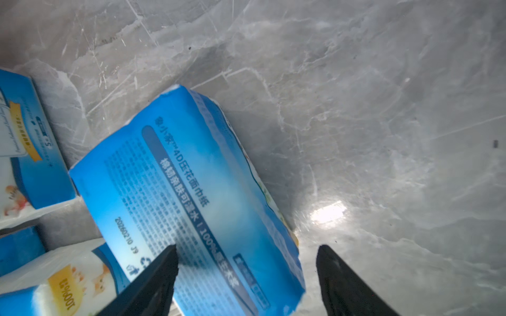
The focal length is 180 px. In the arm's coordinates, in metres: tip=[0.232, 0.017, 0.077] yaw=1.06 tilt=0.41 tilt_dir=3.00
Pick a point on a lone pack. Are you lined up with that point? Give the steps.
Lone pack: at (186, 177)
Where the gripper would land: (249, 255)
Gap right in the picture: about -0.033 m
Gap up in the picture: about 0.039 m
Picture right, in the arm's axes = (cos(yaw), sin(yaw)) = (cos(1.06), sin(1.06)) = (0.489, 0.872)
Picture up, in the arm's axes = (-sin(yaw), cos(yaw)) = (-0.872, 0.489)
Move = gap right * picture right + gap up * picture up = -0.033 * (0.489, 0.872) + 0.039 * (-0.872, 0.489) = (-0.050, -0.010) m
Goal = tip + move = (0.232, 0.017) + (-0.050, -0.010) = (0.182, 0.007) m
Distance to move = sqrt((-0.050)^2 + (-0.010)^2) = 0.051 m
Lined up (within 0.02 m)? 0.051 >= 0.02, so no
